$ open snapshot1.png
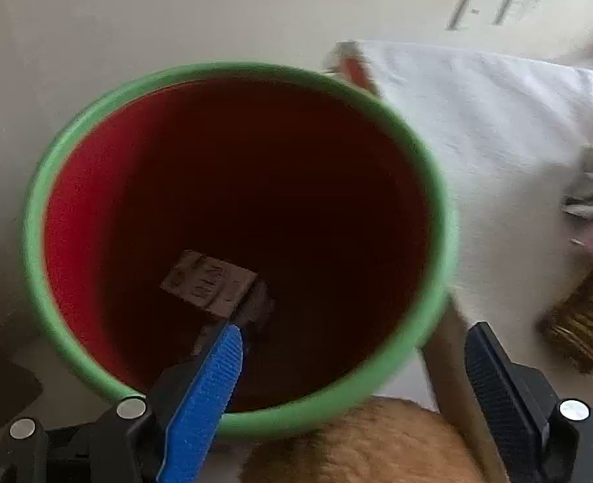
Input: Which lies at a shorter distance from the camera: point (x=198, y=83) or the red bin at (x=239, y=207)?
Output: point (x=198, y=83)
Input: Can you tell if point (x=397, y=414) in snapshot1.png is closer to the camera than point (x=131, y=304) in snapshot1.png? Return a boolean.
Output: true
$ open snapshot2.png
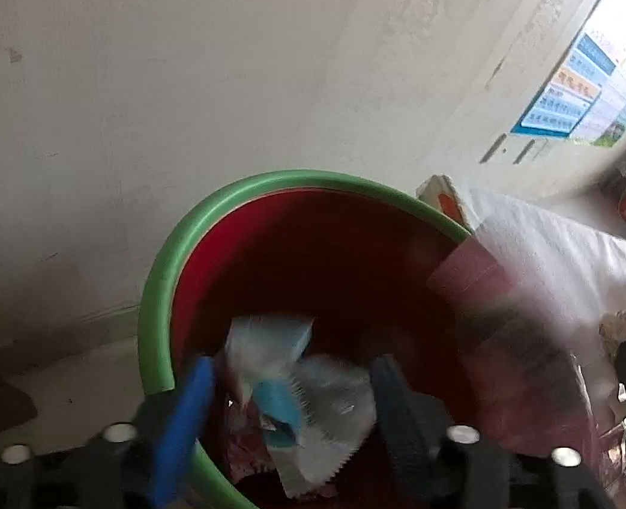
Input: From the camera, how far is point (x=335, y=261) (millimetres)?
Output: ~295 mm
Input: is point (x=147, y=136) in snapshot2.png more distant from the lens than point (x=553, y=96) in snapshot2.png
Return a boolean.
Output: false
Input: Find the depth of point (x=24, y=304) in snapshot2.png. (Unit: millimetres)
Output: ~380 mm
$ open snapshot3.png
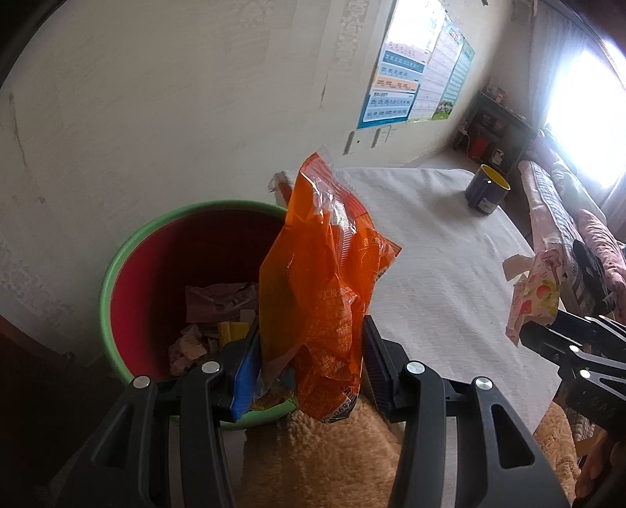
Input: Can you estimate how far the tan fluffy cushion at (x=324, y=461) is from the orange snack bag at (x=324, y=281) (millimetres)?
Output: ~138 mm
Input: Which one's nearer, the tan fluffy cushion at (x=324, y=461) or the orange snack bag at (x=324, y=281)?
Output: the orange snack bag
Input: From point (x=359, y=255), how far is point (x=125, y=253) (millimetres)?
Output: ~229 mm
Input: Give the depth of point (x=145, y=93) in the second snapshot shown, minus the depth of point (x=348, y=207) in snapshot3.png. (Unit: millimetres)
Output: 148 mm
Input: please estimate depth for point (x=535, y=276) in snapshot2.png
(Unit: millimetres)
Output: ~310 mm
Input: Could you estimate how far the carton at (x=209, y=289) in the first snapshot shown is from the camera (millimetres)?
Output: ~366 mm
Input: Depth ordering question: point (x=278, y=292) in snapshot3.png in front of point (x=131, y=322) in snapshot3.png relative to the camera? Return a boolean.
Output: true
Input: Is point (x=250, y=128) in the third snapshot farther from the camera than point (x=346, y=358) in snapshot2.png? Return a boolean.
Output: true
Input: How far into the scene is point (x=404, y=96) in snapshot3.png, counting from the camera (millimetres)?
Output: ~703 mm
